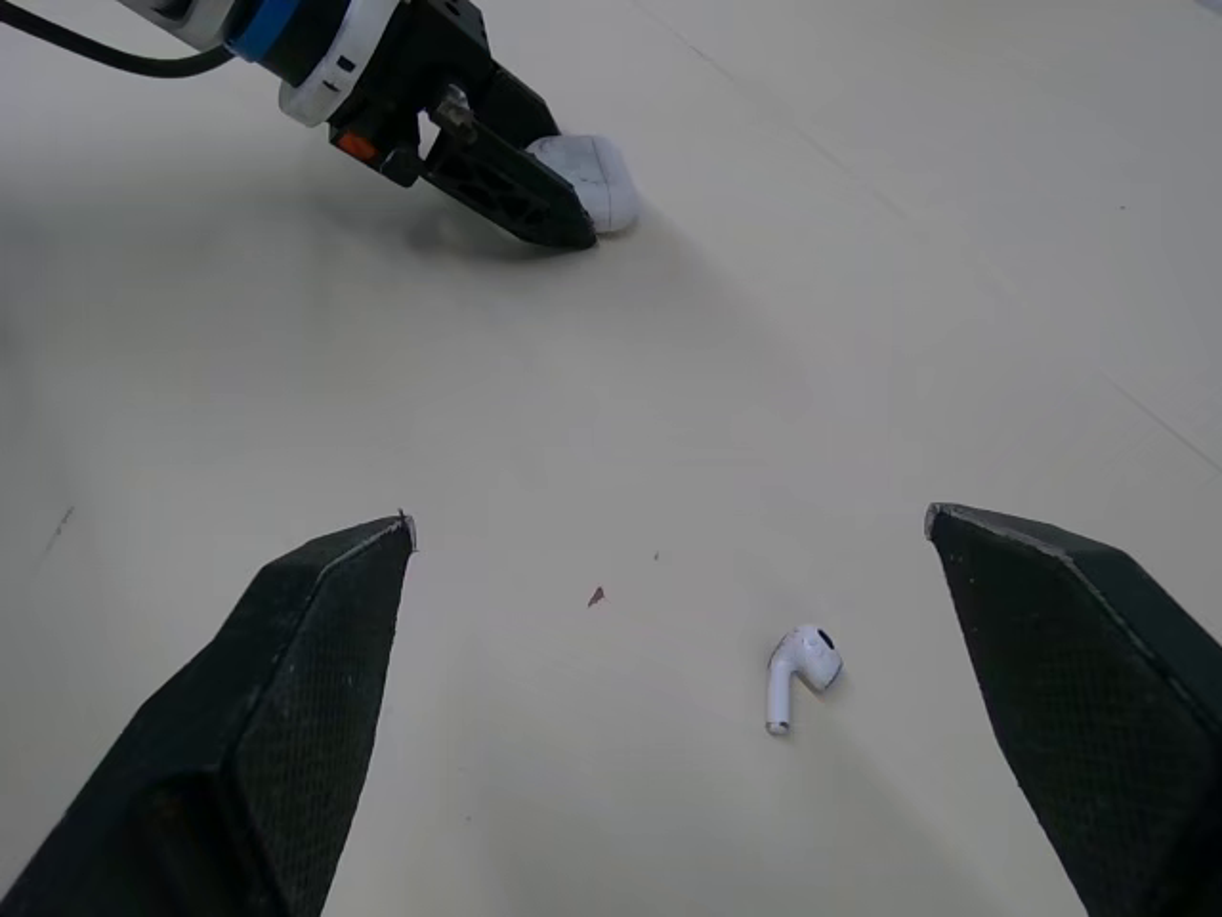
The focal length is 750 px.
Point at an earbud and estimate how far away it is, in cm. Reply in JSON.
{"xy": [804, 648], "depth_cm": 21.0}
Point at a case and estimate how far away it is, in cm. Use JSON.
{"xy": [587, 178], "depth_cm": 31.6}
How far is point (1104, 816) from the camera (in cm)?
6.8
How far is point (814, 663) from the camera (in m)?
0.207
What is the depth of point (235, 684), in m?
0.062
